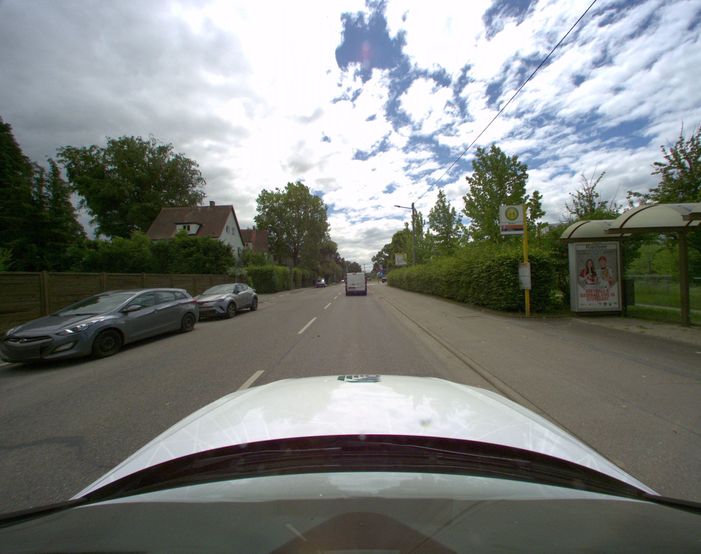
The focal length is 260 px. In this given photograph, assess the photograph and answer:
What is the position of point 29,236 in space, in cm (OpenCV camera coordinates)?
(-2525, -298, 2035)

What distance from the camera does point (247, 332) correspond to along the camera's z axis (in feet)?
25.3

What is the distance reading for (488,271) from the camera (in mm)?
9596

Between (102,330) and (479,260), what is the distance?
11.7 metres

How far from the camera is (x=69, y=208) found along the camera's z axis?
21904 mm

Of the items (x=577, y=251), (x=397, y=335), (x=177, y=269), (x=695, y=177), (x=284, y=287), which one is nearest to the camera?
(x=397, y=335)

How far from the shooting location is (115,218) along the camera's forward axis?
137ft

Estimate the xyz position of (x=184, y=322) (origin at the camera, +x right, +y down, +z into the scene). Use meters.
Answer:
(-5.48, 1.49, 8.39)

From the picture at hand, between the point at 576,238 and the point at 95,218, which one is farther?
the point at 95,218

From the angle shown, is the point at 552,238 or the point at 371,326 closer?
the point at 371,326

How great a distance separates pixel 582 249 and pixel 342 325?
7.50 m

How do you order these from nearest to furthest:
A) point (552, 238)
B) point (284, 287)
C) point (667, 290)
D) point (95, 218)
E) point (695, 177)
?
1. point (552, 238)
2. point (695, 177)
3. point (667, 290)
4. point (284, 287)
5. point (95, 218)

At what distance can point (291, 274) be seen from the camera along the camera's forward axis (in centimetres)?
3742

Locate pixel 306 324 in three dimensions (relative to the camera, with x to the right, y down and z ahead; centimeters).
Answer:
(-157, 157, 850)

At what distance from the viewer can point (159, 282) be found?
1314 cm

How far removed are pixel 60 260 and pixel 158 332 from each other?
21945 mm

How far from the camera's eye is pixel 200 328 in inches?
353

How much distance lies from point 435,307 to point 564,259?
479 cm

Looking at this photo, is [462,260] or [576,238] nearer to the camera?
[576,238]

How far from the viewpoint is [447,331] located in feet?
22.5

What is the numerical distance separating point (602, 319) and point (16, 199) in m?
39.3

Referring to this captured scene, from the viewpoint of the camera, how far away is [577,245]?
7686 mm

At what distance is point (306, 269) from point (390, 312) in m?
39.9
